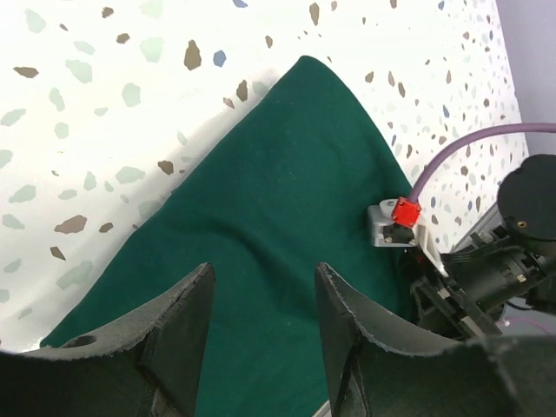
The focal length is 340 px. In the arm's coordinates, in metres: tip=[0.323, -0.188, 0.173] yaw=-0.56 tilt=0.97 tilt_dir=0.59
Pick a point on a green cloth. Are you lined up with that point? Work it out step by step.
Green cloth: pixel (273, 206)
Spot straight below the gripper: (190, 245)
Error right in the image ≈ 0.061 m
Error up in the image ≈ 0.029 m
Image right, in the arm's axes = (cos(yaw), sin(yaw)) = (cos(-0.56), sin(-0.56)) = (0.847, -0.531)
Image up, in the arm's axes = (-sin(yaw), cos(yaw)) = (0.531, 0.847)
Move = error right × image right + error up × image up = 0.061 × (0.847, -0.531) + 0.029 × (0.531, 0.847) = (0.067, -0.008) m
New position = tip + move = (0.323, -0.188) + (0.067, -0.008) = (0.390, -0.196) m
Distance to move = √(0.067² + (-0.008)²) = 0.067 m
Lined up (within 0.02 m)? 0.067 ≥ 0.02, so no
